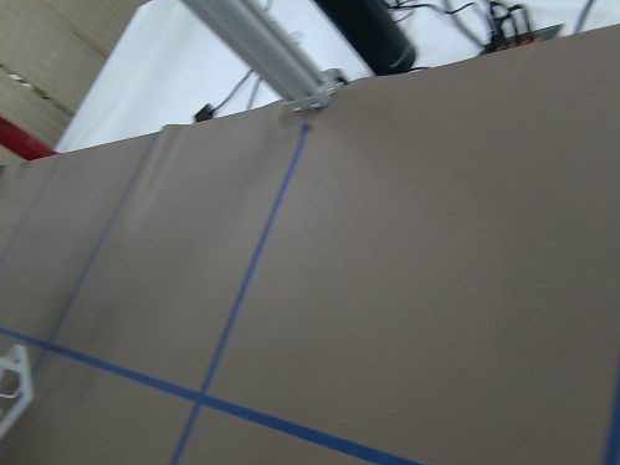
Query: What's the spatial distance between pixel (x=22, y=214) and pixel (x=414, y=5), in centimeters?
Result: 94.8cm or so.
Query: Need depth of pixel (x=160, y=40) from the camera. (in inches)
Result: Roughly 56.8in from the viewpoint.
